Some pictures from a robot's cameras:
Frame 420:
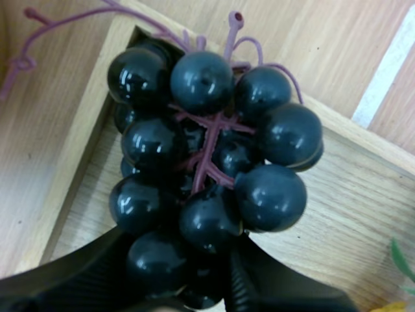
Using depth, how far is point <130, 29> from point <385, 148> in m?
0.129 metres

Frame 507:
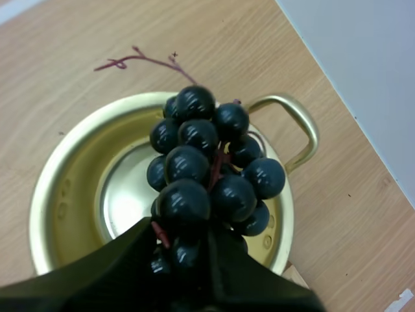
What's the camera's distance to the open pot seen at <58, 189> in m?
0.153 metres

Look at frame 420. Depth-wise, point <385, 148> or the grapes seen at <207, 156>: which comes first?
the grapes seen at <207, 156>

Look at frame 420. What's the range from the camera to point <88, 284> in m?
0.067 metres

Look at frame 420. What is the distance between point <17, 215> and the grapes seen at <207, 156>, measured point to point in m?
0.114 metres

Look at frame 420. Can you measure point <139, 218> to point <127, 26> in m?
0.078 metres

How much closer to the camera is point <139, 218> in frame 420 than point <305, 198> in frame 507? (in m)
0.172 metres

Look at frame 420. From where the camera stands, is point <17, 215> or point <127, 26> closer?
point <127, 26>

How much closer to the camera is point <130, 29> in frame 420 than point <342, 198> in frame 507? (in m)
0.159 metres

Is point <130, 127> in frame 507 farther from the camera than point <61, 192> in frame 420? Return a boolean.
true

